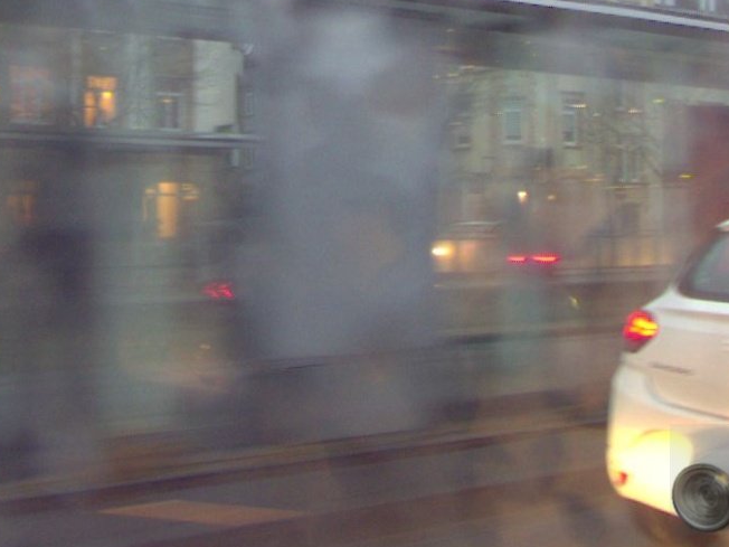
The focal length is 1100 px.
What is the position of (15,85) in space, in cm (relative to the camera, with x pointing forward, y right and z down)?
(510, -169, -87)

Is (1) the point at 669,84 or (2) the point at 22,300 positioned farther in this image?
(1) the point at 669,84

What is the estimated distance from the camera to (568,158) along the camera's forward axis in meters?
7.36

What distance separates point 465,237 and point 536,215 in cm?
226

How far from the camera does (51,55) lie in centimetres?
528

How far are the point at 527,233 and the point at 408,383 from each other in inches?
99.8

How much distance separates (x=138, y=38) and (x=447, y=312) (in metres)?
2.32

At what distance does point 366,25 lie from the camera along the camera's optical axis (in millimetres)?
5985

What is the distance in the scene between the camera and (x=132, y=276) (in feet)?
17.5

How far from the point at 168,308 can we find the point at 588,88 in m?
3.25

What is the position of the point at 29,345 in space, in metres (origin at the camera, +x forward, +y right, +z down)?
(5.45, -1.71, 0.36)

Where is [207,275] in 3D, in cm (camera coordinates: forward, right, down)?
(630, -91, 1)

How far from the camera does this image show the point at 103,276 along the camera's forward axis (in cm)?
538

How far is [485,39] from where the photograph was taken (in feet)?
20.5

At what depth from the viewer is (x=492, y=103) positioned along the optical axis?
6313mm

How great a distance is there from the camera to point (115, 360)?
18.1 feet

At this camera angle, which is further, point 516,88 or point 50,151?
point 516,88

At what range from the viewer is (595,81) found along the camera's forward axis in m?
7.24

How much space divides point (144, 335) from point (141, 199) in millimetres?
639

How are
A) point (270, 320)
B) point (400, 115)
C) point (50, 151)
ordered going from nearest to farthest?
point (50, 151)
point (270, 320)
point (400, 115)

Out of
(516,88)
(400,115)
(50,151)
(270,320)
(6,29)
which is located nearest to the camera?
(6,29)

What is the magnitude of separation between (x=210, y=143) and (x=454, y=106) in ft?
4.72
